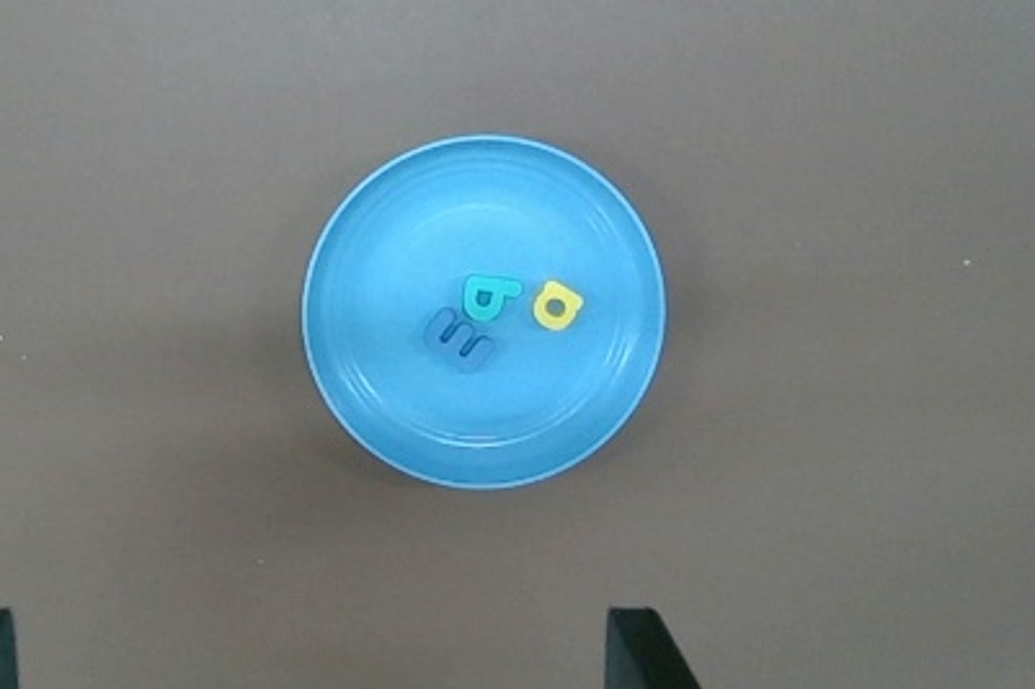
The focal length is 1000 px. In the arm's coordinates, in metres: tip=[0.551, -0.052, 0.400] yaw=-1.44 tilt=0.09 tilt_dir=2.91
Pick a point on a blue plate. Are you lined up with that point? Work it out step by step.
Blue plate: pixel (486, 300)
Spot straight below the gripper: (383, 240)
Offset right in the image: about 0.057 m
Offset up in the image: about -0.035 m
Image right, in the arm's axes = (cos(yaw), sin(yaw)) = (cos(-1.44), sin(-1.44)) = (0.130, -0.991)
Image up, in the arm's axes = (-sin(yaw), cos(yaw)) = (0.991, 0.130)
Move = offset right * image right + offset up * image up = 0.057 * (0.130, -0.991) + (-0.035) * (0.991, 0.130) = (-0.027, -0.061) m
Goal = tip + move = (0.551, -0.052) + (-0.027, -0.061) = (0.524, -0.113) m
Length of the move = sqrt((-0.027)^2 + (-0.061)^2) = 0.067 m
Lined up (within 0.02 m)? 0.067 >= 0.02, so no
